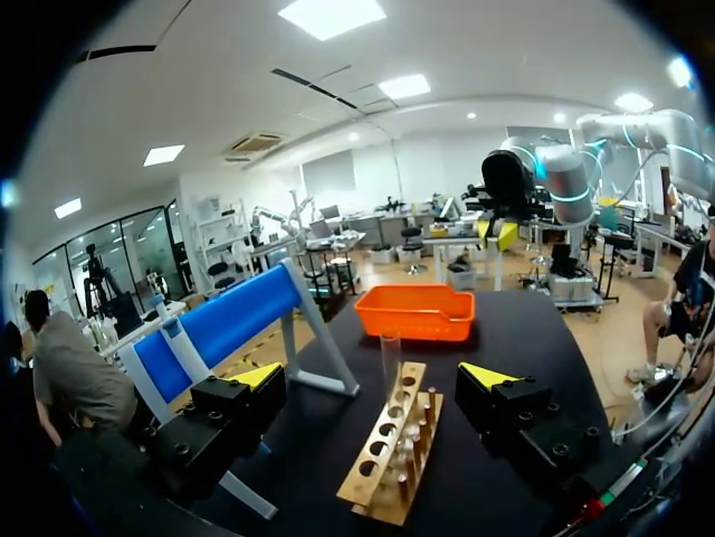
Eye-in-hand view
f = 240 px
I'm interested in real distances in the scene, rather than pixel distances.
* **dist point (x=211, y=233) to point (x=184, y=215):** 0.72m.
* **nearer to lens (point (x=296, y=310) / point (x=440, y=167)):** Point (x=296, y=310).
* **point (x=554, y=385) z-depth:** 0.31m.
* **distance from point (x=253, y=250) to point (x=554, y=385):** 3.17m.
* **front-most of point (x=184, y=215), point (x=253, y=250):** Point (x=253, y=250).
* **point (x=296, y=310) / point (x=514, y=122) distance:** 5.30m.
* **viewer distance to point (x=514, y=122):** 3.36m.
